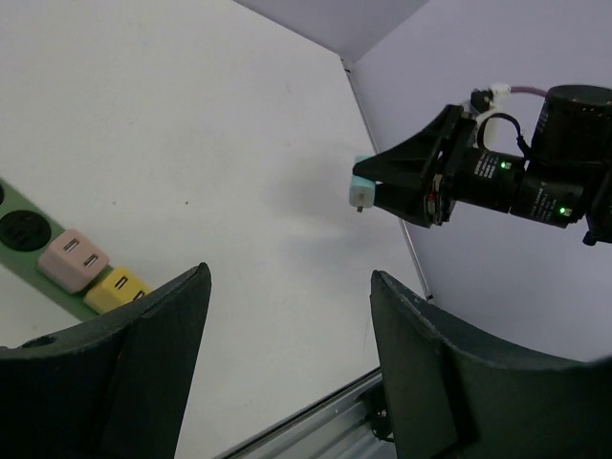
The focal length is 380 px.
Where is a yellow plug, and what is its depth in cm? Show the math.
Location: (120, 287)
Edge pixels: (96, 310), (136, 276)
Span in pixels = √((136 - 96)² + (310 - 276)²) = 52 px
True span ≈ 4.3 cm
Distance from the camera = focal length × true span / span in pixels = 380 × 4.3 / 52 = 31.4 cm
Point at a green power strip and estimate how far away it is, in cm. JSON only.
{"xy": [22, 263], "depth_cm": 30.0}
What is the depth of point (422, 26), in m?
0.854
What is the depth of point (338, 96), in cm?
83.8
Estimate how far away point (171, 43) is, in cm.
53.8
